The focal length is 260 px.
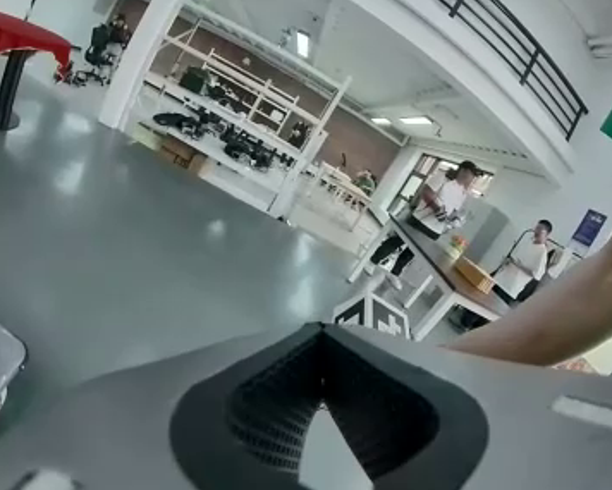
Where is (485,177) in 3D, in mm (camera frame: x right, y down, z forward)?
(3280, -1133, 4016)

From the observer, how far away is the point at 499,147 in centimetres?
357.1

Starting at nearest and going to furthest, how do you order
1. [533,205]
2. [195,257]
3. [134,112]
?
[195,257]
[134,112]
[533,205]

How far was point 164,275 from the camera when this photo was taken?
1.319 metres

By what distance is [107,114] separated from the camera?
2.128 m

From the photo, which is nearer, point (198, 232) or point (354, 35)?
point (198, 232)

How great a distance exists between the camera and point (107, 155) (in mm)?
1851

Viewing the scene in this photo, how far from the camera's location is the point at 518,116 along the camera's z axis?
7.268 ft

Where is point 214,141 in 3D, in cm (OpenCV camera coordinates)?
(-104.5, -112.5, 268.1)

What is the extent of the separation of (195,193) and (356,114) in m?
4.748

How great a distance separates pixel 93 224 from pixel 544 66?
4861 mm

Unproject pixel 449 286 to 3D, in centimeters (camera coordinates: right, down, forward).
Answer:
(66.8, 21.1, 113.3)

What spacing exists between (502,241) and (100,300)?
4.355 metres

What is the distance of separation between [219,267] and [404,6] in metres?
2.787

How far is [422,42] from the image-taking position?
188.1 cm

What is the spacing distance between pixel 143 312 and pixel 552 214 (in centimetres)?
427.7

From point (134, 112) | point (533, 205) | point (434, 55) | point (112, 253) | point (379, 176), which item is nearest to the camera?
point (112, 253)

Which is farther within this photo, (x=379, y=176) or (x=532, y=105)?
(x=379, y=176)

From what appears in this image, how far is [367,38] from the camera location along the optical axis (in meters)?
2.846

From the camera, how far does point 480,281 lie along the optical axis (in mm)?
1413

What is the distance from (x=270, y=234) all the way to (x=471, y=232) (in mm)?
2950

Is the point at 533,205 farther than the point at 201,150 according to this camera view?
Yes

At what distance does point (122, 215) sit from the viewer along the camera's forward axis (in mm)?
1465
